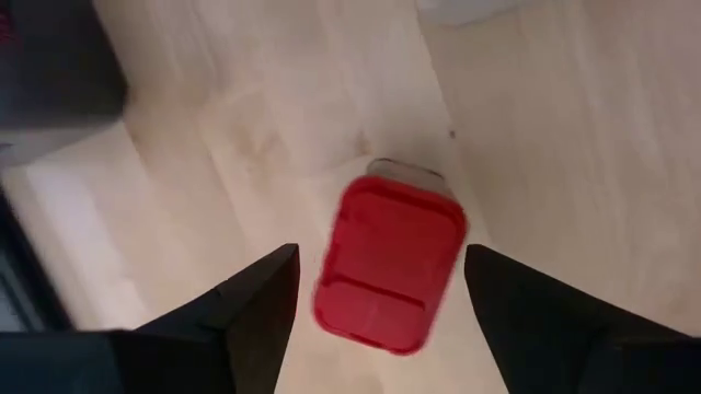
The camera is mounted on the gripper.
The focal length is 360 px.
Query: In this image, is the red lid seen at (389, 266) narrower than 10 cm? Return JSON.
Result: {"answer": true}
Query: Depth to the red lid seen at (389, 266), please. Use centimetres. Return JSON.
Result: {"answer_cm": 13.0}
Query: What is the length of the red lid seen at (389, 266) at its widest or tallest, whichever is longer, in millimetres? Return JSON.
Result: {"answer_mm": 63}
